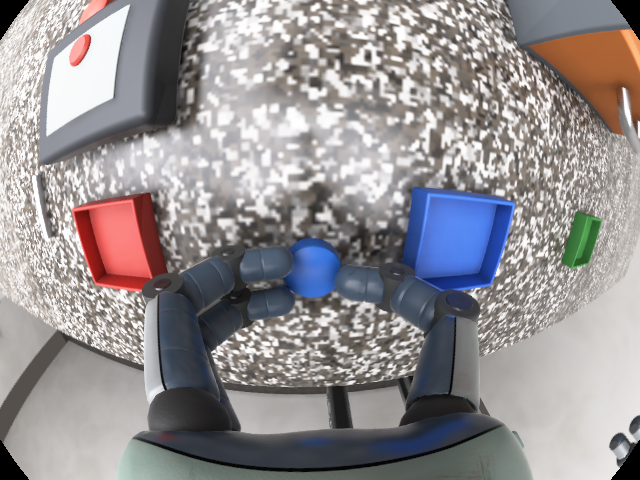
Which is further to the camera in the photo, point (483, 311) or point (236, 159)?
point (483, 311)

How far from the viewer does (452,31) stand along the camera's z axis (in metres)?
0.077

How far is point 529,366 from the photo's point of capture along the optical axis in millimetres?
776

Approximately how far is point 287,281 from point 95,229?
0.150 metres

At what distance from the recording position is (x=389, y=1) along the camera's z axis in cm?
7.1

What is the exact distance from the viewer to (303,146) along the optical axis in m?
0.104

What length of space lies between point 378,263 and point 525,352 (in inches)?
60.55

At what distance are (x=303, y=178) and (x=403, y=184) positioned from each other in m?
0.053

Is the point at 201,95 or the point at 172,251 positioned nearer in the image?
the point at 201,95

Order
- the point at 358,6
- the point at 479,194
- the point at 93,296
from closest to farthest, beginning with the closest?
the point at 358,6
the point at 479,194
the point at 93,296

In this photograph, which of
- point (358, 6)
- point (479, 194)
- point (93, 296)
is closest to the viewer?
point (358, 6)

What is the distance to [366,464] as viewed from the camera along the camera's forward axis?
20mm

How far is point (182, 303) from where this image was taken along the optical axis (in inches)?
2.42

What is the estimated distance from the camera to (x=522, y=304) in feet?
0.542

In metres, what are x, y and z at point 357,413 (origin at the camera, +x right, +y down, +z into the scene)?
(0.307, 1.419, 1.464)

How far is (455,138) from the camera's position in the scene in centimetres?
10.5

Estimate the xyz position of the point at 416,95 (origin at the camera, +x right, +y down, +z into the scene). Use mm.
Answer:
(51, -76, 95)

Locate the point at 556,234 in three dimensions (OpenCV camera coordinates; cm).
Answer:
(23.2, -0.5, 13.6)

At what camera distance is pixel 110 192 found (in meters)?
0.103

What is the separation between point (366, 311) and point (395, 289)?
2.24 inches

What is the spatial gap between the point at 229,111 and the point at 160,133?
0.142 feet

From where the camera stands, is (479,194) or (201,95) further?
(479,194)

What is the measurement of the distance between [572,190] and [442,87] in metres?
0.186
